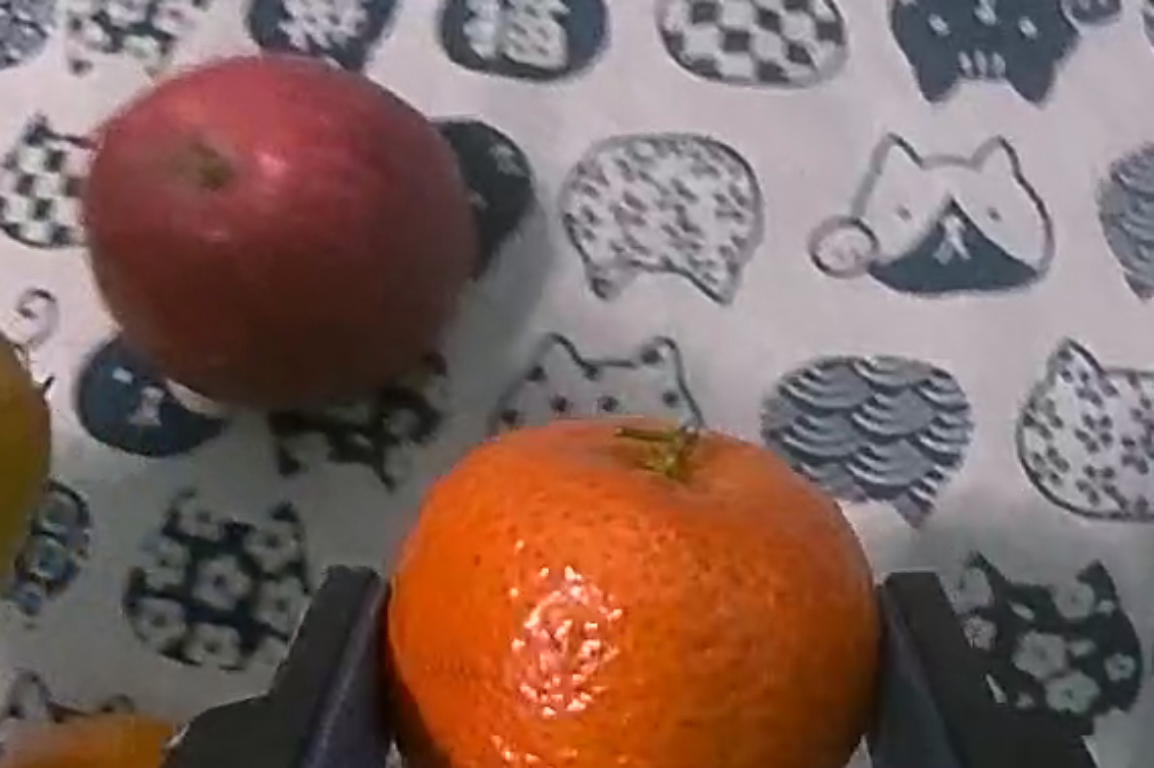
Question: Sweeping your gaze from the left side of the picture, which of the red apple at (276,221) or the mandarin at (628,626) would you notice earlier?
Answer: The red apple

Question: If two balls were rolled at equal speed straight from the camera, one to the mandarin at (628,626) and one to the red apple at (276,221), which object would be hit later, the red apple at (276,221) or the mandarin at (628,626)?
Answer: The red apple

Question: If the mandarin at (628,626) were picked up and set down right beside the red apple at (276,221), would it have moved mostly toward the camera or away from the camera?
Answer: Away from the camera

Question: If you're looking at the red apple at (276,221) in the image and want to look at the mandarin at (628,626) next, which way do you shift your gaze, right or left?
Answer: Right

